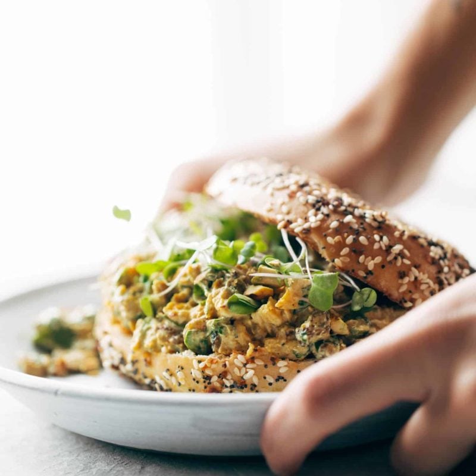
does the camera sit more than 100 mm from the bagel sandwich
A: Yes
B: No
A

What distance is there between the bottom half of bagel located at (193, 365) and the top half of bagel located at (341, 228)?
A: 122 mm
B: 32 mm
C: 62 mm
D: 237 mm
C

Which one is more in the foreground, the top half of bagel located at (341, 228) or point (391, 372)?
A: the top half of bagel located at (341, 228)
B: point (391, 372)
B

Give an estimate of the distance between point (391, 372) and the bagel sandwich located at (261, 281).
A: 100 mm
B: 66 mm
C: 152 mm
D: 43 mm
B

